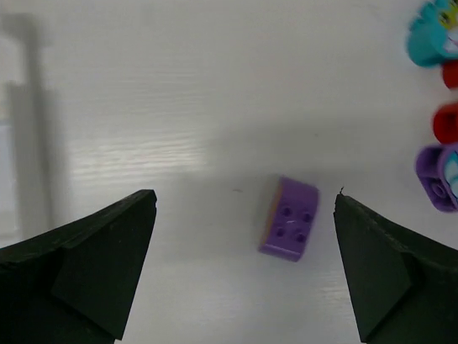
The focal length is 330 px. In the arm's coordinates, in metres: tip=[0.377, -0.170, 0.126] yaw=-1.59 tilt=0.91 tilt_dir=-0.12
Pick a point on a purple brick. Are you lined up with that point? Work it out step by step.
Purple brick: pixel (294, 206)
Going straight down, the gripper lands at: (230, 187)
Gap right in the picture ≈ 0.047 m
Gap up in the picture ≈ -0.013 m
Picture right, in the arm's axes = (cos(yaw), sin(yaw)) = (cos(-1.59), sin(-1.59)) = (-0.019, -1.000)
Picture up, in the arm's axes = (-sin(yaw), cos(yaw)) = (1.000, -0.019)
Move = gap right × picture right + gap up × picture up = 0.047 × (-0.019, -1.000) + (-0.013) × (1.000, -0.019) = (-0.014, -0.047) m
Target = tip + move = (0.377, -0.170) + (-0.014, -0.047) = (0.363, -0.217) m
Length of the move = √((-0.014)² + (-0.047)²) = 0.049 m
Lined up (within 0.02 m)? 0.049 ≥ 0.02, so no
